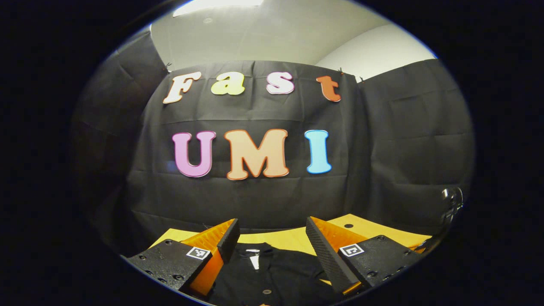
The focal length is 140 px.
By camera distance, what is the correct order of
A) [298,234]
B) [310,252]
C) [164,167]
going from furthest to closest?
[164,167], [298,234], [310,252]

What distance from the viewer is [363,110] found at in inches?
30.71

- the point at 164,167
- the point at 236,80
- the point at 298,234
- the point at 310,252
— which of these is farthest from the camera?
the point at 236,80

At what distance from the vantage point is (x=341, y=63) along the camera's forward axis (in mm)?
1125

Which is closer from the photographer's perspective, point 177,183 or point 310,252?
point 310,252

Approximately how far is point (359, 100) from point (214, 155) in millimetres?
1077

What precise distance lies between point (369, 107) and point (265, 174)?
87.4 centimetres

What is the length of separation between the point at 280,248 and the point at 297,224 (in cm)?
30.4

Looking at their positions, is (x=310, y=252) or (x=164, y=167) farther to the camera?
(x=164, y=167)

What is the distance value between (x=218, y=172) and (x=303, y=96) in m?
0.724

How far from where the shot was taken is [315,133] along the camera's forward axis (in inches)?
30.37

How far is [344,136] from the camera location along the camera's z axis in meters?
0.754

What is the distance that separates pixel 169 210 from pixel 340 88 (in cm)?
151.0

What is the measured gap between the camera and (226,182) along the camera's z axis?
0.679 metres

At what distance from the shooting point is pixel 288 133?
76.4 cm

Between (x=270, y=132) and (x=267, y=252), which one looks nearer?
(x=267, y=252)

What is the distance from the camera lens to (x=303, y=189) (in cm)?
72.7

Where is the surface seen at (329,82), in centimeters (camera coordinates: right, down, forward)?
(43.5, -60.6, 82.7)

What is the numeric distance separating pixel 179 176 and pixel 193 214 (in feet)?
0.881

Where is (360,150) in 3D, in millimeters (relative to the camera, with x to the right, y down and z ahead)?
(575, -17, 748)

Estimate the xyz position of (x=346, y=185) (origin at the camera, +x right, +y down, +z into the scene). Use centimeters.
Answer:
(46.0, 22.4, 72.7)

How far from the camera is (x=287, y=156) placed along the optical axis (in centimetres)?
74.8

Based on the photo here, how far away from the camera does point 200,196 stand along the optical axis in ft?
2.117
